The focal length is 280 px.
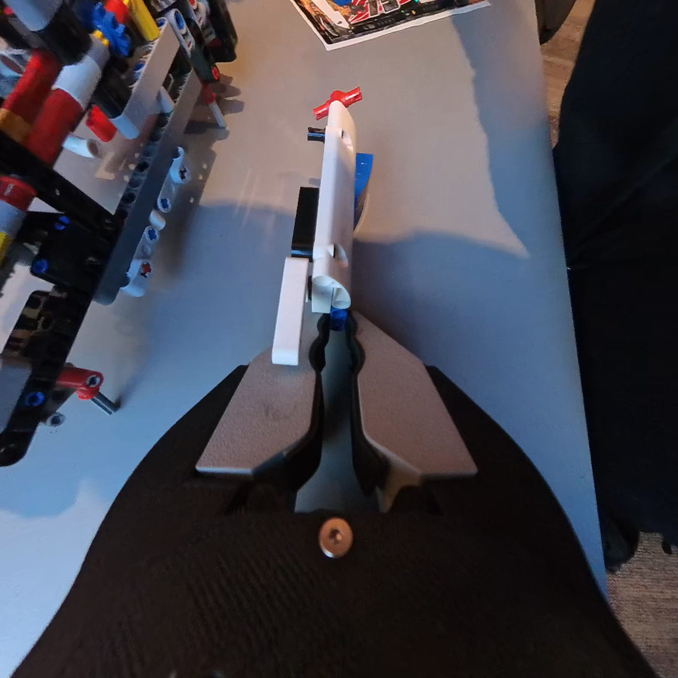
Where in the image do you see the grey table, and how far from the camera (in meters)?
[458,183], 0.192 meters

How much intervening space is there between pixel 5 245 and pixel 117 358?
72mm

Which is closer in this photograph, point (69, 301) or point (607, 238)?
point (69, 301)

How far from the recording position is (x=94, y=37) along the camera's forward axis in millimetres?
86

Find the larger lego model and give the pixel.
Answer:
[73,146]

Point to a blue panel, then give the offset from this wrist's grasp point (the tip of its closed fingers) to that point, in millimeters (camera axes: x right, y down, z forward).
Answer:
(363, 172), offset (13, -73, -1)

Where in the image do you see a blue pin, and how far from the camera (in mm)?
[338, 317], 122 mm

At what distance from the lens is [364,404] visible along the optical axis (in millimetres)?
81

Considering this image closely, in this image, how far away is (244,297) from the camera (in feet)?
0.498

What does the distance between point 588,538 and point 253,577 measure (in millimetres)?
183

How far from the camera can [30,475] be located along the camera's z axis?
0.119m

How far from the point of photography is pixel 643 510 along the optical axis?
5.95 inches

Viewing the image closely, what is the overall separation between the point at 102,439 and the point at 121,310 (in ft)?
0.199

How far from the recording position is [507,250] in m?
0.184

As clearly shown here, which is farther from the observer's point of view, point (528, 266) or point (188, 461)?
point (528, 266)

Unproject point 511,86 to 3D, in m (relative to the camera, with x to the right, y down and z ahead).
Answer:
(0.135, -0.197, 0.222)

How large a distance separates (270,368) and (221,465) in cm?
3.5

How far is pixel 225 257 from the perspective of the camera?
15.6 centimetres

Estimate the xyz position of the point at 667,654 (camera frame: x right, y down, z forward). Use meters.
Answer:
(0.815, 0.783, 0.705)

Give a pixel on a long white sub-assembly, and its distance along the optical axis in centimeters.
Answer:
(335, 205), 11.1 centimeters

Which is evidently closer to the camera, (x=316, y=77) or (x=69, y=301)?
(x=69, y=301)

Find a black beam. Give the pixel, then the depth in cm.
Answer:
[305, 220], 10.8 cm

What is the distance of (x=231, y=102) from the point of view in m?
0.181
